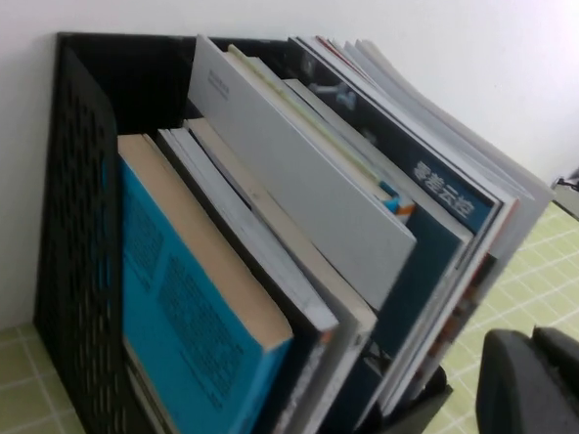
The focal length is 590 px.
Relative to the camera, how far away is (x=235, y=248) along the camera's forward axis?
334 millimetres

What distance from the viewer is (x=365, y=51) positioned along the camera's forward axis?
0.449 metres

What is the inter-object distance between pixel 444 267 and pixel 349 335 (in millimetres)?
74

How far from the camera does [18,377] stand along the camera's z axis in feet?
1.677

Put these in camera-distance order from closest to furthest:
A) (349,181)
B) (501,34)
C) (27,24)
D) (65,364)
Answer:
(349,181) < (27,24) < (65,364) < (501,34)

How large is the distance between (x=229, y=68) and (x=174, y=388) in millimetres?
204

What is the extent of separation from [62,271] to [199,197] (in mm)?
159

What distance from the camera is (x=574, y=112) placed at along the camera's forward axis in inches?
37.57

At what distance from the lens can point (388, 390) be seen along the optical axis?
41.4 cm

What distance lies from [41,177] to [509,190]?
0.330 metres

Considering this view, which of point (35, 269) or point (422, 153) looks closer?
point (422, 153)

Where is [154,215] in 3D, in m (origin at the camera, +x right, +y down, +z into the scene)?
(-0.076, -0.001, 0.337)

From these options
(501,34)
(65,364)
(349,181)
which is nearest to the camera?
(349,181)

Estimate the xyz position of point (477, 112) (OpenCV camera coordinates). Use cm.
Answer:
(24.4, -13.5, 77.1)

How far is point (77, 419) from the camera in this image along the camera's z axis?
494 mm

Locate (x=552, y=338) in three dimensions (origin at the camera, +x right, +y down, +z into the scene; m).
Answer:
(0.047, 0.022, 0.107)

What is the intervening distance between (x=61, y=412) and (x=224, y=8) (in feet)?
1.149

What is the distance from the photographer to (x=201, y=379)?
322mm

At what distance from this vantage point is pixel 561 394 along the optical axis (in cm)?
8.8

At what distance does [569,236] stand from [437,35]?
1.822 ft

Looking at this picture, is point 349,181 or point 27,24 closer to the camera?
point 349,181

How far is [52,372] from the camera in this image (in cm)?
52.2
